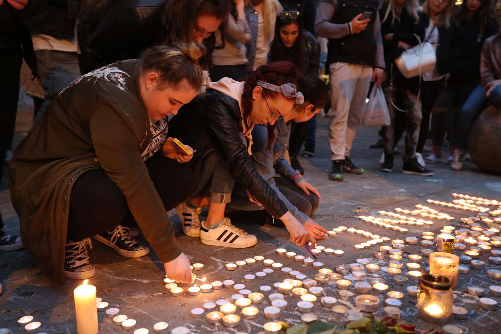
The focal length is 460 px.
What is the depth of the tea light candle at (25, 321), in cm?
176.5
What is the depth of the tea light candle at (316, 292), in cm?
205.5
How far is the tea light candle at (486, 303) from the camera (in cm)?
191.4
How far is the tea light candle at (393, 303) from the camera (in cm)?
194.5
